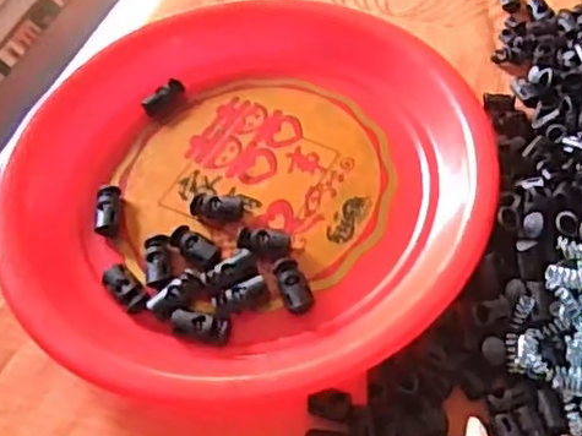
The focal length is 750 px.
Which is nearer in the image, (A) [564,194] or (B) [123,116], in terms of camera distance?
(A) [564,194]

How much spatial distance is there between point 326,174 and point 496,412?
0.159 m

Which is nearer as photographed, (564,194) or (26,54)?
(564,194)

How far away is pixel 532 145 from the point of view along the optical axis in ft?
1.319

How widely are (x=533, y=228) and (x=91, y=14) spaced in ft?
1.679

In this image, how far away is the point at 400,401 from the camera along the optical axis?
0.349 meters

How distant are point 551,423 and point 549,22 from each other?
0.880 ft

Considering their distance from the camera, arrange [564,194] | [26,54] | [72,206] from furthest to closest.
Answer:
1. [26,54]
2. [72,206]
3. [564,194]

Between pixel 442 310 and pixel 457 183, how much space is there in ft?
0.260

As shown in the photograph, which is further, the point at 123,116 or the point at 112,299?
the point at 123,116

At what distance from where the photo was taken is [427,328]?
35.6 centimetres

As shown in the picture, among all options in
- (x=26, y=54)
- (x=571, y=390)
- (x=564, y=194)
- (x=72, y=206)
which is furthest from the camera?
(x=26, y=54)

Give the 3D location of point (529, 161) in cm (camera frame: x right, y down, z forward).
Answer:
(12.9, -3.0, 39.4)

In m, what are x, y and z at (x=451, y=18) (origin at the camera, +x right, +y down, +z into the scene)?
(0.109, -0.135, 0.494)

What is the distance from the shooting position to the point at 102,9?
0.730 metres

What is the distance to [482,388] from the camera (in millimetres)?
348

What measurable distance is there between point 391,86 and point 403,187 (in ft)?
0.243

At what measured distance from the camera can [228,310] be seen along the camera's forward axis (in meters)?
0.386

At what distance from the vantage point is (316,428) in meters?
0.349

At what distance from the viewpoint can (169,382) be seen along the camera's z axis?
0.357 metres

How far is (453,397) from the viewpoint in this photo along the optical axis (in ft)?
1.154

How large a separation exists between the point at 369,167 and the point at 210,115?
105 millimetres

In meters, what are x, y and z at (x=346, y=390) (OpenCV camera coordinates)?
(0.026, 0.077, 0.352)
